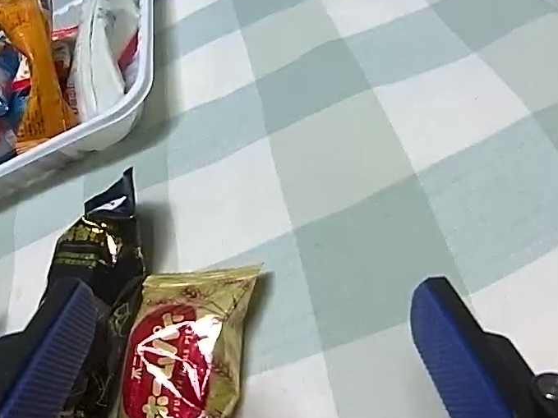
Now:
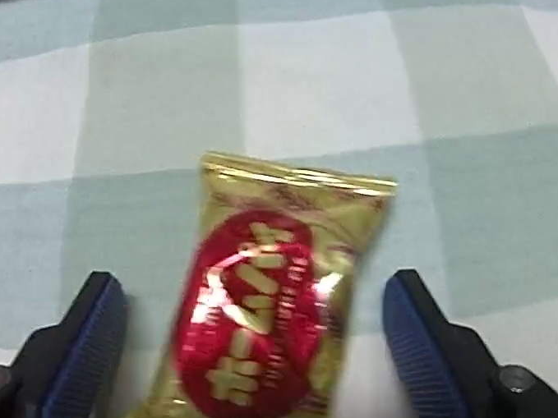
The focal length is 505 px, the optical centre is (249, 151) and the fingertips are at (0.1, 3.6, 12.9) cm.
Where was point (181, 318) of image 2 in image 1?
[125, 378]
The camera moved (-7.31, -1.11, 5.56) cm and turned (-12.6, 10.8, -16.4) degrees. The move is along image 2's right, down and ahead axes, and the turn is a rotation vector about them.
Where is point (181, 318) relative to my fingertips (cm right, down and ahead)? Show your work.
In image 1: (125, 378)
Lens distortion: too large to triangulate
Depth ≈ 10.2 cm
Right of the camera = (x - centre x) × depth / focal length = (181 - 249) × 10.2 / 505 = -1.4 cm
Down from the camera = (y - centre y) × depth / focal length = (318 - 151) × 10.2 / 505 = 3.4 cm
Offset = (right, down, depth) - fingertips = (-1.4, 3.4, 10.2) - (0.1, 3.6, 12.9) = (-1.5, -0.2, -2.7) cm
Between the fingers? maybe
